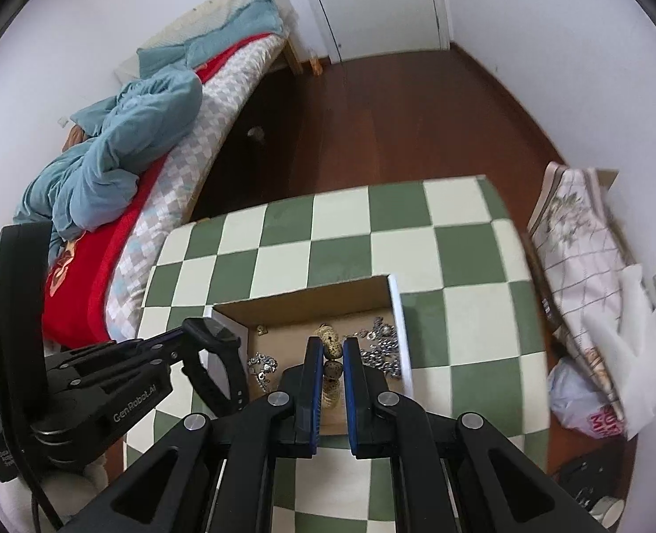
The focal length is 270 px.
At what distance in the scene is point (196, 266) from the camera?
1.289 feet

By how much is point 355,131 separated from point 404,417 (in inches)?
50.98

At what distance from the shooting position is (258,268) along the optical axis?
35.2 centimetres

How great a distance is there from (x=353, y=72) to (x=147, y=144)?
63.26 inches

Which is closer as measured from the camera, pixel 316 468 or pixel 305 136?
pixel 316 468

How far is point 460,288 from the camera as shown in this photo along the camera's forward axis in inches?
10.36

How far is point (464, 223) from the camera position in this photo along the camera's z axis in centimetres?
29.6

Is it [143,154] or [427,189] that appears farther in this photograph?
[143,154]

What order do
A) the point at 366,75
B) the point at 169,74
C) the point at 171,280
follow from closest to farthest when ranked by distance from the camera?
the point at 171,280
the point at 169,74
the point at 366,75

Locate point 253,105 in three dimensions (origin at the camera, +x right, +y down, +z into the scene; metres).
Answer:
(-0.527, -1.146, 1.642)

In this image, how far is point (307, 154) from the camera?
1169mm

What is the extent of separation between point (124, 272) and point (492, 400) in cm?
61.8

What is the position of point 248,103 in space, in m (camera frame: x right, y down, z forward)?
(-0.590, -1.215, 1.701)

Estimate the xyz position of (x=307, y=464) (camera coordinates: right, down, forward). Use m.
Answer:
(-0.022, 0.199, 0.222)

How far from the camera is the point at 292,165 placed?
1.154 m

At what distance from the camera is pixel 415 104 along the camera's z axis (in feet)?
3.833

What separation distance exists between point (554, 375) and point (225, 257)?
2.558 ft

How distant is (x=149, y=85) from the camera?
0.623m

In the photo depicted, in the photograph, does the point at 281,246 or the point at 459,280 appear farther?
the point at 281,246

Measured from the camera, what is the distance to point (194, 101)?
1.796 ft

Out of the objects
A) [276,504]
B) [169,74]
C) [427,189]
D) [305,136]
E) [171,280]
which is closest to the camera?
[276,504]

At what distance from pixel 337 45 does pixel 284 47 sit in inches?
15.66

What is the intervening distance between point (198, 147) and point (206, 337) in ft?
2.157
